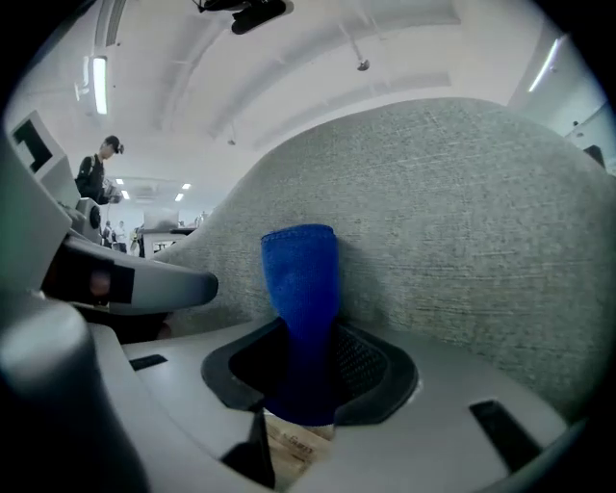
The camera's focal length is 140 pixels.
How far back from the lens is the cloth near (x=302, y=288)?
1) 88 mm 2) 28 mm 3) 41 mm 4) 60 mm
1
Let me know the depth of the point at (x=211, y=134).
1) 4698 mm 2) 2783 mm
2
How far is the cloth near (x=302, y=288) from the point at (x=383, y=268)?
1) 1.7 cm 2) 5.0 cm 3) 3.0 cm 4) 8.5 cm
2
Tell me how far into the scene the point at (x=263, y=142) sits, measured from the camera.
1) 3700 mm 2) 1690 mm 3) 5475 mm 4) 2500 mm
1
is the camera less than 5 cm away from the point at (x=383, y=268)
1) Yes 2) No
2
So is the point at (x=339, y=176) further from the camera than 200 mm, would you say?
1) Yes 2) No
2
